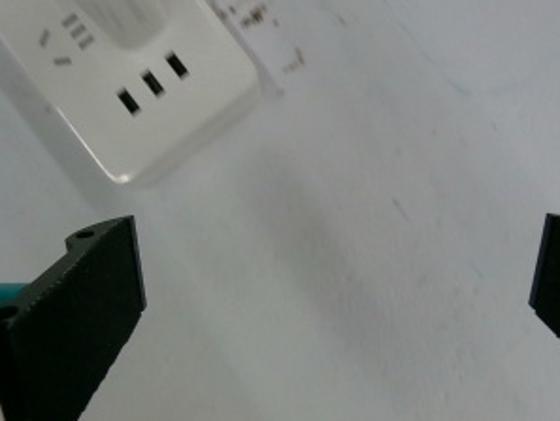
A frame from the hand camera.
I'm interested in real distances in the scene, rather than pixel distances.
Query: Tell me the distance between the spot at pixel (400, 195) and the spot at pixel (415, 165). Tell me briefly.
Result: About 1.8 centimetres.
Query: Distance of the spot at pixel (510, 270) from the lens? Tell me briefly.
Result: It's 22.0 centimetres away.
Query: Is the spot at pixel (157, 104) out past 40 centimetres from the camera?
Result: No
Query: Give me the range from the camera to the spot at pixel (415, 165). Tell me briefly.
Result: The spot at pixel (415, 165) sits about 22.0 centimetres away.
Query: How far apart are the spot at pixel (157, 104) and the spot at pixel (510, 270) in real space, point to point? Tell me briefly.
Result: About 20.2 centimetres.
Query: the depth at the spot at pixel (413, 8)? Tell me briefly.
Result: It's about 22.0 centimetres away.
Query: what depth is the spot at pixel (432, 46) at
Tell me briefly.
Result: Somewhere near 22.0 centimetres.
